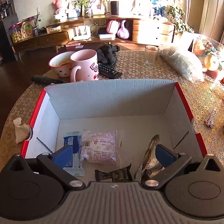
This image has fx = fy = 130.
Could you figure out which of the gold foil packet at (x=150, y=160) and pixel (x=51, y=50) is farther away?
Pixel (x=51, y=50).

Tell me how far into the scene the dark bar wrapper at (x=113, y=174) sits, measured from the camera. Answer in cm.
20.7 cm.

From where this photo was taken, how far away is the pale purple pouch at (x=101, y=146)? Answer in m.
0.227 m.

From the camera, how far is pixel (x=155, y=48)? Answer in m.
0.430 m.

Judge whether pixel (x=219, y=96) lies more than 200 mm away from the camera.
Yes.

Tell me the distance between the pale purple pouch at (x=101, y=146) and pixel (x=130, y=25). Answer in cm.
161.4 cm.

